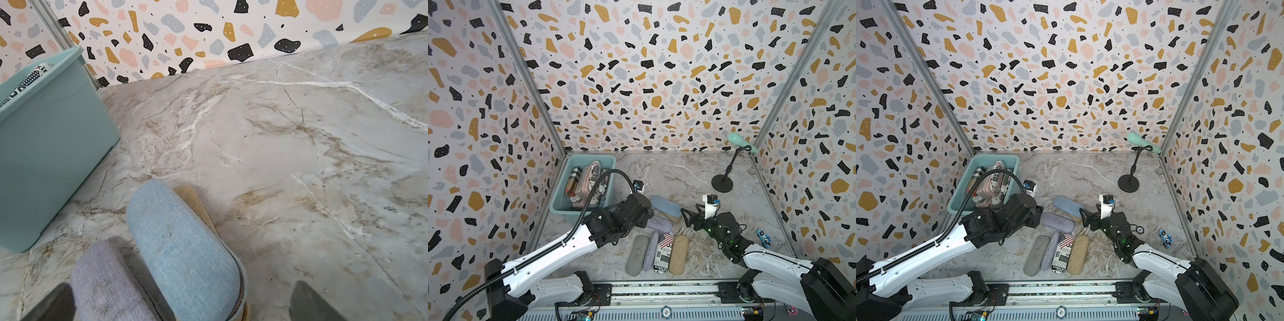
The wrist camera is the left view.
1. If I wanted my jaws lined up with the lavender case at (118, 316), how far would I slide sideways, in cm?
Left 5.7 centimeters
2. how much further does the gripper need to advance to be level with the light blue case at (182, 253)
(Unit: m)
About 0.079 meters
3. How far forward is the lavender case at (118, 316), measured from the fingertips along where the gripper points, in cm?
About 6.9 centimeters
